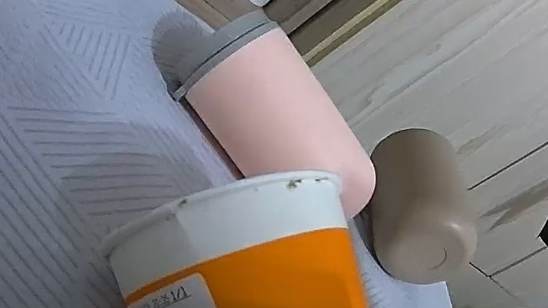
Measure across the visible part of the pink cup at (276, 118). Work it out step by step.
Physical span ≈ 11.4 cm
Opposite edges: (207, 39), (358, 212)
Span in the image = sqrt((358 - 207)^2 + (212 - 39)^2) = 230 px
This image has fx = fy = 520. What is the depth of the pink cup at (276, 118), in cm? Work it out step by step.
Distance from the camera = focal length * physical span / span in the image = 520 * 11.4 / 230 = 25.8 cm
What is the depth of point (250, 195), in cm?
13.5
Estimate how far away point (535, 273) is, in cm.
113.5
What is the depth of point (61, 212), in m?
0.177
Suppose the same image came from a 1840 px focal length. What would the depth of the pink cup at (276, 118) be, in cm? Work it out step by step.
Distance from the camera = focal length * physical span / span in the image = 1840 * 11.4 / 230 = 91.2 cm
